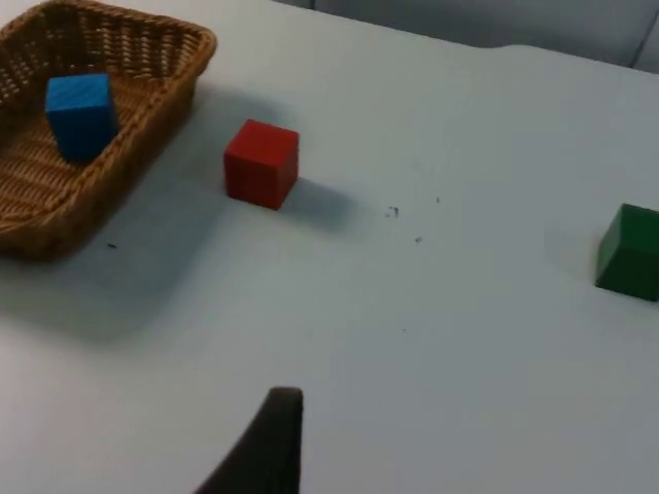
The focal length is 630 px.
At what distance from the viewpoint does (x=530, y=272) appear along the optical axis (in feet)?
1.670

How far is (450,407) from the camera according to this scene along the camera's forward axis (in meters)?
0.427

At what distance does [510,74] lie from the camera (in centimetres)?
69.7

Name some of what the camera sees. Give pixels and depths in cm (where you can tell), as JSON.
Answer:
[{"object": "basket", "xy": [154, 93]}, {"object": "red cube", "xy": [262, 164], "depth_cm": 50.8}, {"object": "green cube", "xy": [630, 251], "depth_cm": 46.4}]

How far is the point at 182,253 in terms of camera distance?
1.663 ft

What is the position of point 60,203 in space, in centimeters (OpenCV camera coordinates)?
(-18.7, -4.3, 44.2)

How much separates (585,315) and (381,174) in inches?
8.46

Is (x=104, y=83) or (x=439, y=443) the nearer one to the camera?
(x=439, y=443)

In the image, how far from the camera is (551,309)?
0.485 meters

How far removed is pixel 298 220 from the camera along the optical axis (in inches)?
21.11

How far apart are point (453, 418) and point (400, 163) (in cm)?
26.3

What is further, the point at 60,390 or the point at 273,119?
the point at 273,119

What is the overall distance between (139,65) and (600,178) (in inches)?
18.30

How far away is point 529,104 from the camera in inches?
26.02

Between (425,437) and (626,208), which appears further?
(626,208)

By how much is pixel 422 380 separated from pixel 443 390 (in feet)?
0.051

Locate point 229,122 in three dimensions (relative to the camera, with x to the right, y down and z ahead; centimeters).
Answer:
(-9.8, -14.0, 62.1)

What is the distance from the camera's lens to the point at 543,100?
667mm
